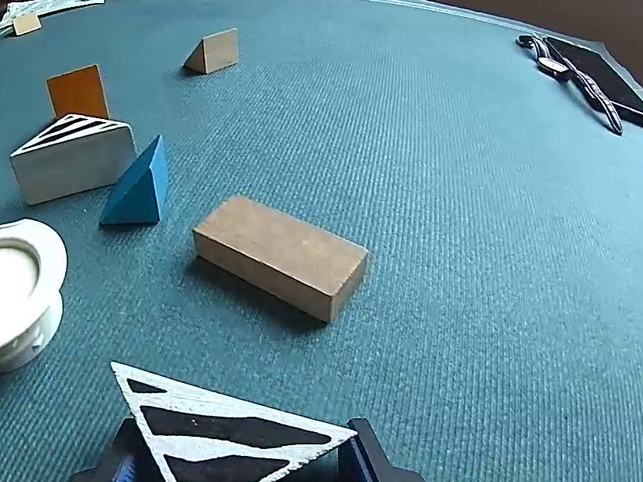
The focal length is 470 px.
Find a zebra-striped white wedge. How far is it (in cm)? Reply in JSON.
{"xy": [224, 443], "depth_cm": 9.6}
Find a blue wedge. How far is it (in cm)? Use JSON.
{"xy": [136, 185], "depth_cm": 18.0}
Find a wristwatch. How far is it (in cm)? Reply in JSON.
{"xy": [591, 90], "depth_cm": 26.9}
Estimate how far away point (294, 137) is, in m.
0.23
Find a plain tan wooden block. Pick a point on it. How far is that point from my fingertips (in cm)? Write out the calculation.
Where the fingertips would meet: at (254, 436), depth ~ 12.9 cm
Plain tan wooden block: at (282, 254), depth ~ 16.0 cm
Ahead = object depth - fingertip depth = 16.0 - 12.9 = 3.1 cm
Right of the fingertips ~ 1.0 cm
Down from the fingertips ~ -5.4 cm
Straight-line distance = sqrt(ahead**2 + right**2 + down**2) = sqrt(3.1**2 + 1.0**2 + (-5.4)**2) = 6.3 cm
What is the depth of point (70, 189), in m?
0.21
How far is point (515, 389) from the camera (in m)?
0.14
